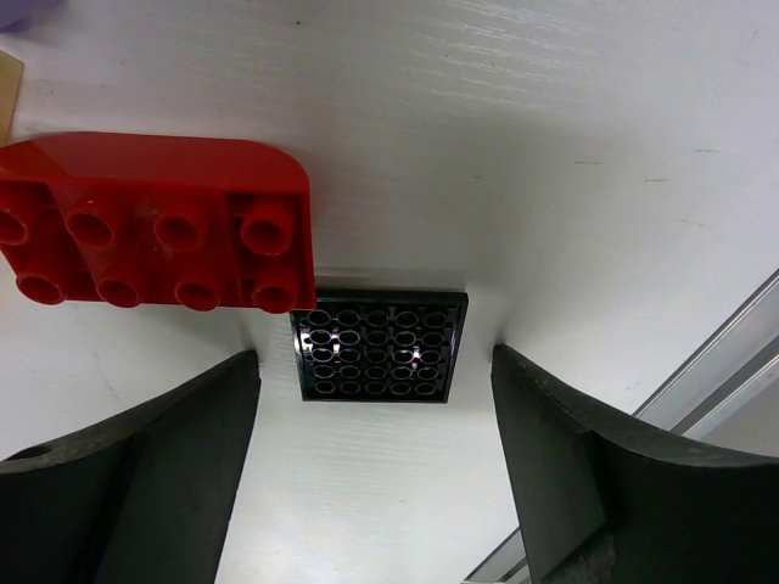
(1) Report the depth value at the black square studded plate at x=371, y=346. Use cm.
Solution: 14cm
